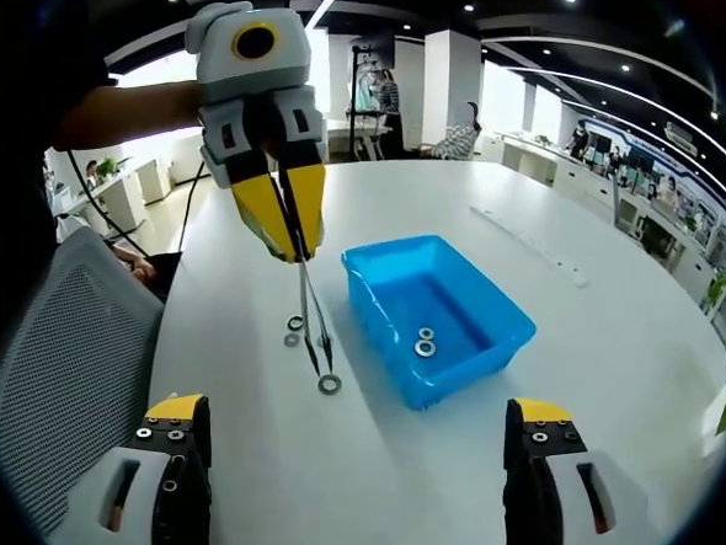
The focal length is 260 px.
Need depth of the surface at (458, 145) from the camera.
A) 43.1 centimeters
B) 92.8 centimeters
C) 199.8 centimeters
C) 199.8 centimeters
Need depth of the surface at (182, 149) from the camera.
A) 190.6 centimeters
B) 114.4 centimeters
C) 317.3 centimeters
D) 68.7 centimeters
C) 317.3 centimeters
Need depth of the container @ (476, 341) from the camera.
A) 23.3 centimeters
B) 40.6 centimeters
A) 23.3 centimeters
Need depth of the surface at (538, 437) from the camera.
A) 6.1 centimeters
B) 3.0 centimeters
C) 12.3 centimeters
A) 6.1 centimeters
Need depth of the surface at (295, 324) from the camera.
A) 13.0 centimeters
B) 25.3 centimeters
B) 25.3 centimeters
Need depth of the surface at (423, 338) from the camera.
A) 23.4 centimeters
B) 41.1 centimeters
A) 23.4 centimeters
